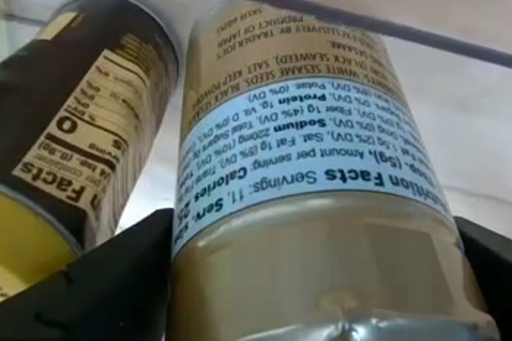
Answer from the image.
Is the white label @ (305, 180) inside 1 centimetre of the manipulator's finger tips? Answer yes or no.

no

